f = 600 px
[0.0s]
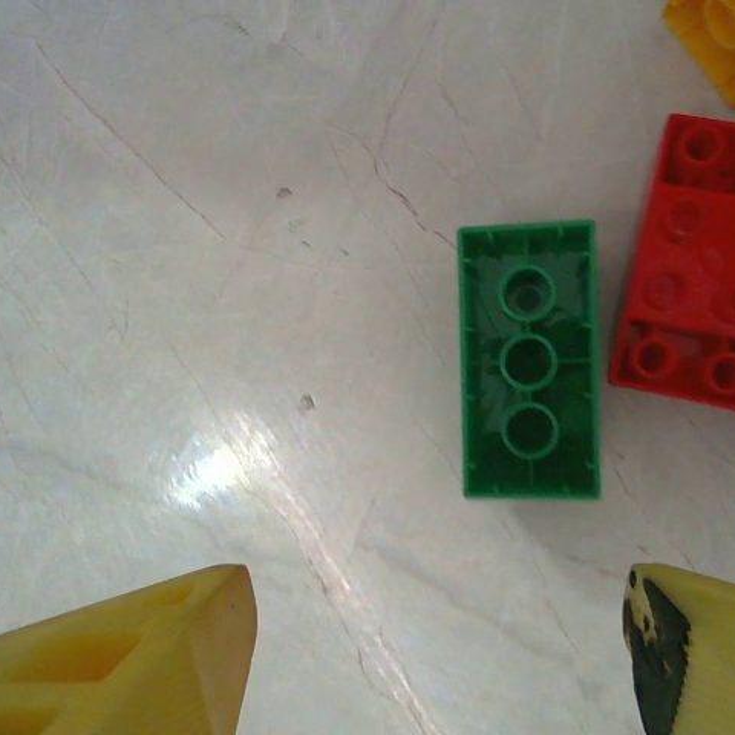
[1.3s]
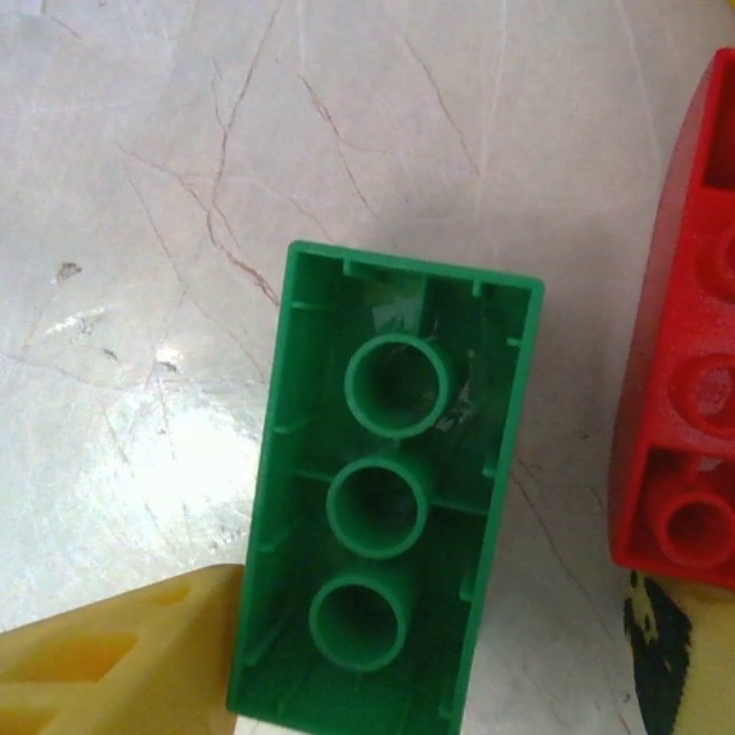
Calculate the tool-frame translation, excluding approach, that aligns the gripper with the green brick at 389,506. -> Left by 0.007 meters, up by 0.014 meters
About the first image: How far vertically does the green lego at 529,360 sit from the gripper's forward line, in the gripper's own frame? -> Up by 0.011 meters
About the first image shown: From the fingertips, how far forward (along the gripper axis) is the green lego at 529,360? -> 0.062 meters
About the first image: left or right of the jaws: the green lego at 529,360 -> Right
